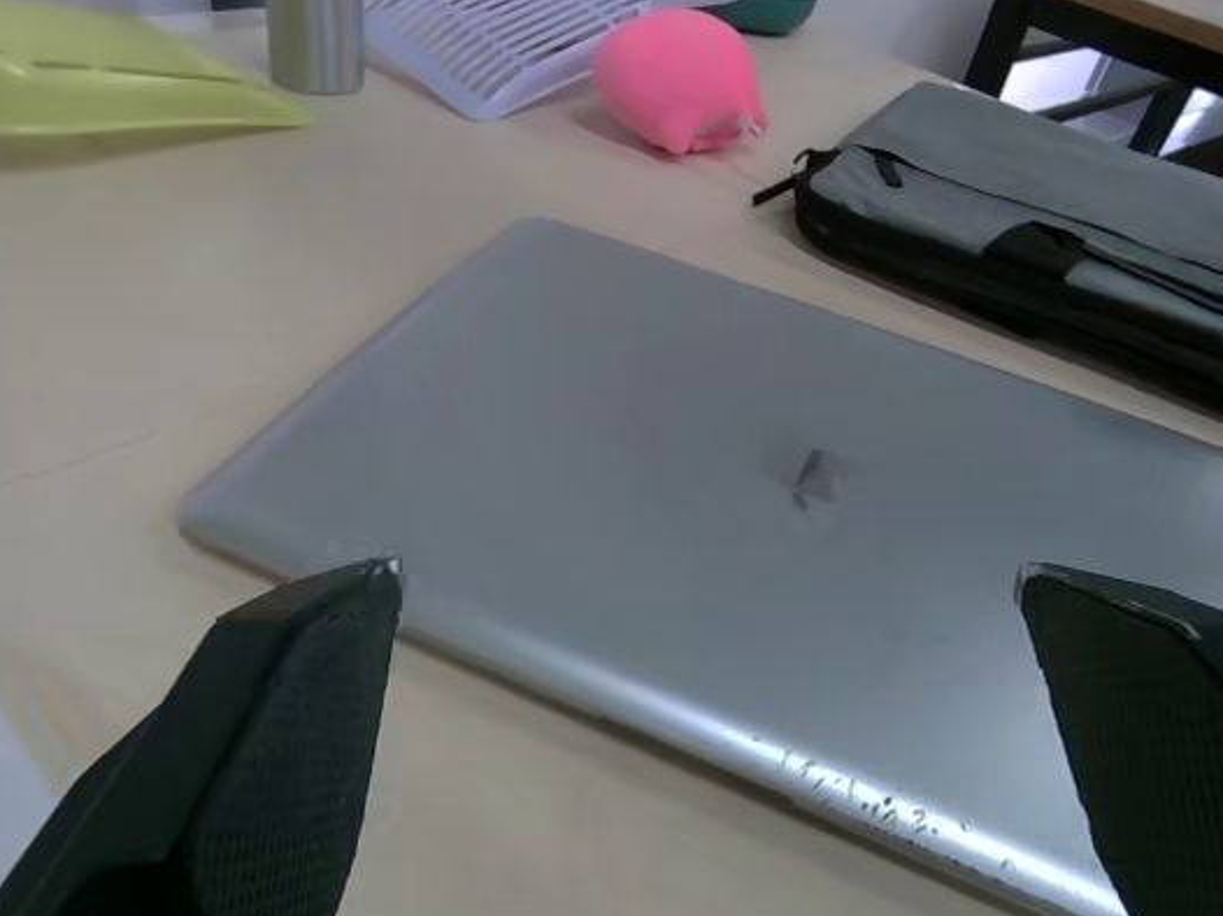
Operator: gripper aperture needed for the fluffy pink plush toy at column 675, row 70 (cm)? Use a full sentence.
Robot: The width across the fluffy pink plush toy at column 675, row 70 works out to 9cm.
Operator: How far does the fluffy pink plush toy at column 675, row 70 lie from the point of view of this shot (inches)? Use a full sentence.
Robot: The fluffy pink plush toy at column 675, row 70 sits 20in from the camera.
